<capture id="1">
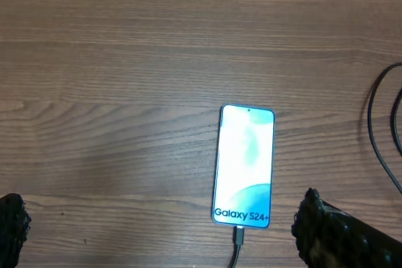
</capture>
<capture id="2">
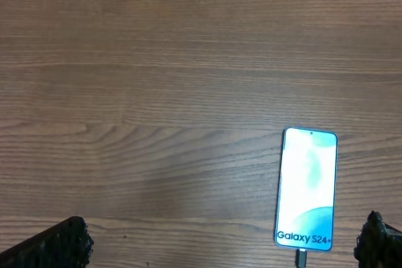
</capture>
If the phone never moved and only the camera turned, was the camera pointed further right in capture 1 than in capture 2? yes
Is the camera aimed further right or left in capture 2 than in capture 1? left
